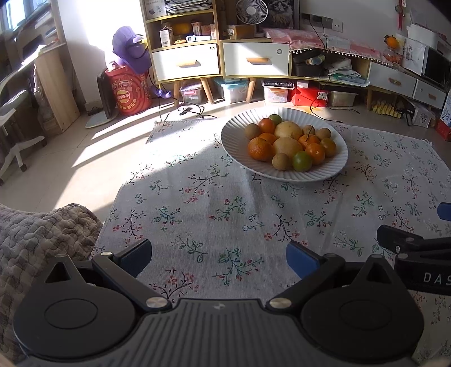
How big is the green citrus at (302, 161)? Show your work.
Actual span ≈ 2.9 cm
Opposite edges: (302, 150), (302, 172)
Span in the image = 172 - 150 = 22 px
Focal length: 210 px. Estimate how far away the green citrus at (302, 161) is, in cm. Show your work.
Distance from the camera = focal length × actual span / span in the image = 210 × 2.9 / 22 = 27.7 cm
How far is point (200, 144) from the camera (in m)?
0.357
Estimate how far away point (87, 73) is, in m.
1.172
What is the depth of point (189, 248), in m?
0.229
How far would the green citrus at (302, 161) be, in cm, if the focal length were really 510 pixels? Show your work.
Distance from the camera = focal length × actual span / span in the image = 510 × 2.9 / 22 = 67.2 cm
